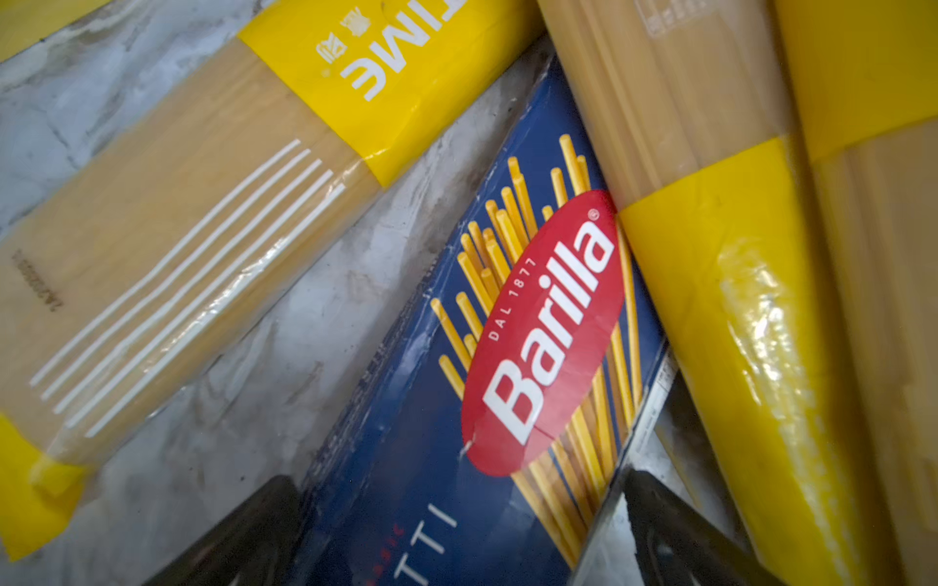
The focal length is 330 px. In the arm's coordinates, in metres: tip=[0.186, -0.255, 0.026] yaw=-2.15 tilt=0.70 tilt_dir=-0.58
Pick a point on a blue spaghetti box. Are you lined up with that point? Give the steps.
Blue spaghetti box: at (457, 386)
Where the gripper would land if lowered vertically: (459, 500)
Gap right in the image ≈ 0.000 m
Gap up in the image ≈ 0.030 m
Image right, in the arm's axes = (cos(yaw), sin(yaw)) = (cos(-2.15), sin(-2.15)) = (-0.547, -0.837)
Image up, in the arm's axes = (-sin(yaw), cos(yaw)) = (0.837, -0.547)
Move = gap right × image right + gap up × image up = 0.000 × (-0.547, -0.837) + 0.030 × (0.837, -0.547) = (0.025, -0.016) m
Goal = tip + move = (0.186, -0.255) + (0.025, -0.016) = (0.211, -0.271) m
Distance to move = √(0.025² + (-0.016)²) = 0.030 m
Lined up (within 0.02 m)? 0.030 ≥ 0.02, so no
